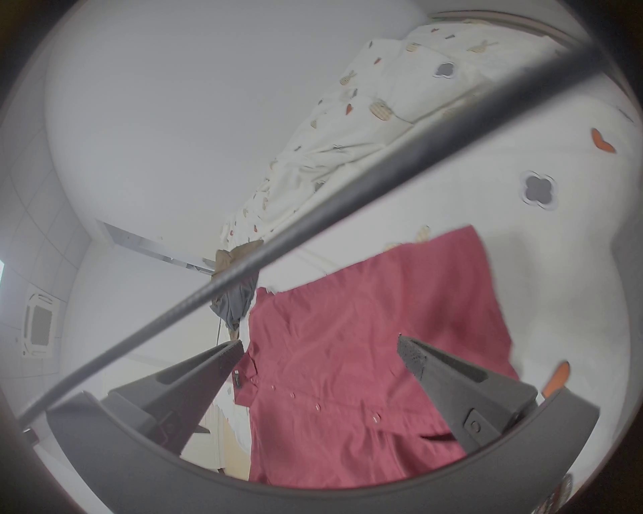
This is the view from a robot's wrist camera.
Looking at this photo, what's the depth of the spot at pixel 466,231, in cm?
14.8 cm

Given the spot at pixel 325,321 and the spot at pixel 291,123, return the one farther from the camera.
the spot at pixel 291,123

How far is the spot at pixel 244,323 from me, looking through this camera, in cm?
64.0 cm

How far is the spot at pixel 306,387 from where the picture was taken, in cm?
26.3 cm

